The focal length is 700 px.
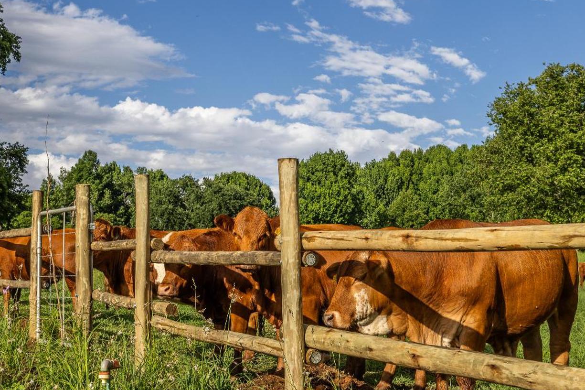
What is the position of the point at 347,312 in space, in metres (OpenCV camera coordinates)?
(0.51, 1.10, 6.61)

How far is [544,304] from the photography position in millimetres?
7247

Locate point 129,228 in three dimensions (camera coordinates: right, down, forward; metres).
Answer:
(-2.93, 0.59, 12.51)

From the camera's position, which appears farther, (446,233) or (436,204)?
(436,204)

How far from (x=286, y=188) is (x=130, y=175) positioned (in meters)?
65.8

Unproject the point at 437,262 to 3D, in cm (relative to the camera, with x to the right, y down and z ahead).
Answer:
(134, 63, 655)

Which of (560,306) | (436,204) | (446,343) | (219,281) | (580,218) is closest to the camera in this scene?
(446,343)

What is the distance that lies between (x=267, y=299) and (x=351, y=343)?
3.83m

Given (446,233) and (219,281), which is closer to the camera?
(446,233)

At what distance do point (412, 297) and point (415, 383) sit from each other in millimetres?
1241

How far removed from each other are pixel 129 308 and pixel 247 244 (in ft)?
5.19

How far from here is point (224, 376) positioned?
5263 millimetres

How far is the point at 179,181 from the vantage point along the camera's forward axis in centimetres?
7279

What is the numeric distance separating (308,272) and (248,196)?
66.7 m

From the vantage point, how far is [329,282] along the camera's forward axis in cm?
849

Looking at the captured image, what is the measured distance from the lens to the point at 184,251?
22.1ft

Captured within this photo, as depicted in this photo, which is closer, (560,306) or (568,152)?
(560,306)

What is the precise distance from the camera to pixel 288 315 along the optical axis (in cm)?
525

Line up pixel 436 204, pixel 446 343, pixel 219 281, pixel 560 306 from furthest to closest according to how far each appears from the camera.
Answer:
1. pixel 436 204
2. pixel 219 281
3. pixel 560 306
4. pixel 446 343

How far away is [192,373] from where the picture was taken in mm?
5133

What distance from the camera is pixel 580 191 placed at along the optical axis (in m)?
42.9

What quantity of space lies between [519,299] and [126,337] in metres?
4.17

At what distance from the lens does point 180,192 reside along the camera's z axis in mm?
71145
